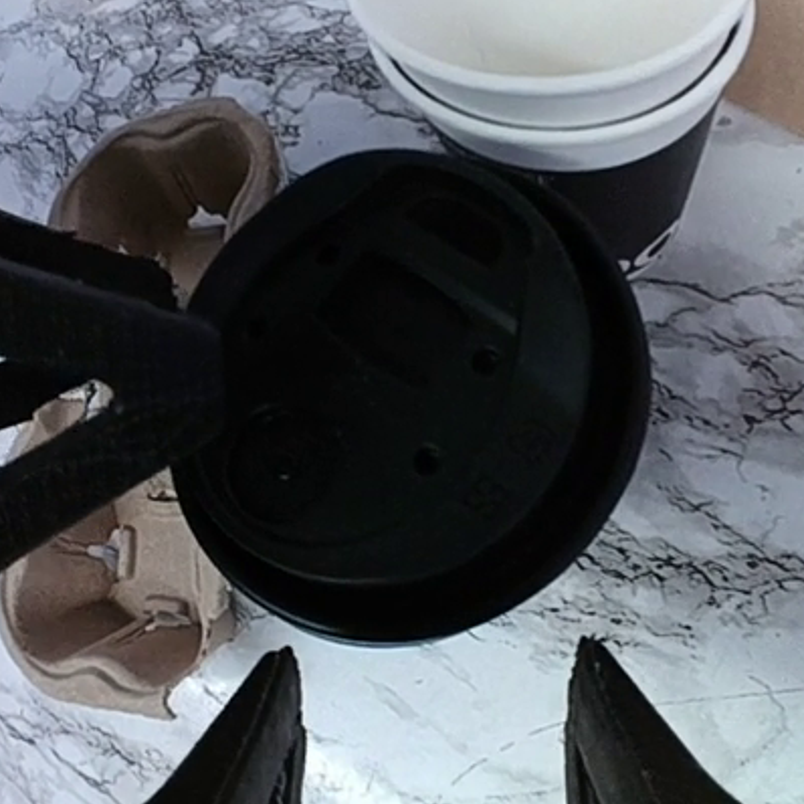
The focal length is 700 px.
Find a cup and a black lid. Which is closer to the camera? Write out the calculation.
Cup: pixel (629, 172), depth ≈ 14.4 cm
Black lid: pixel (435, 360), depth ≈ 10.6 cm
Comparison: 10.6 < 14.4
Closer: black lid
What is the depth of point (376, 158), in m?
0.122
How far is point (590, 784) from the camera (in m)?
0.079
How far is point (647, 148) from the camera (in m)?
0.135
